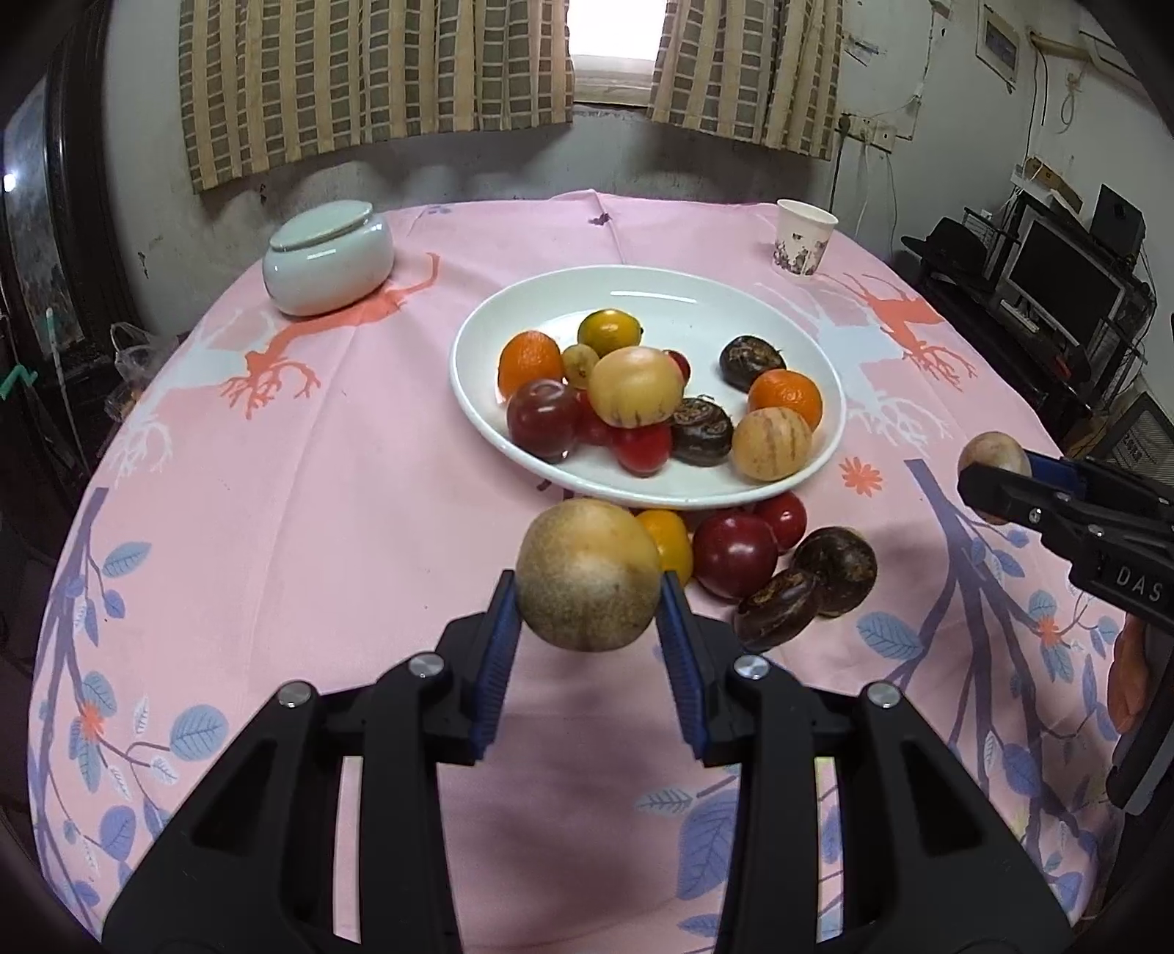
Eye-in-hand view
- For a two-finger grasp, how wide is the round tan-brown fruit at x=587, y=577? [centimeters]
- Roughly 3.6cm
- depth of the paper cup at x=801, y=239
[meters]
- Roughly 0.405m
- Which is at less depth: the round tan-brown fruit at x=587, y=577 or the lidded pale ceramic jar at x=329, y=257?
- The round tan-brown fruit
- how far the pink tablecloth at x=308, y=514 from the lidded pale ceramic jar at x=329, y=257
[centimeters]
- Roughly 24.7cm
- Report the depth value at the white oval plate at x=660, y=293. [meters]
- Roughly 0.358m
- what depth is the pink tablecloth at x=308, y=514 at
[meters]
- Roughly 0.212m
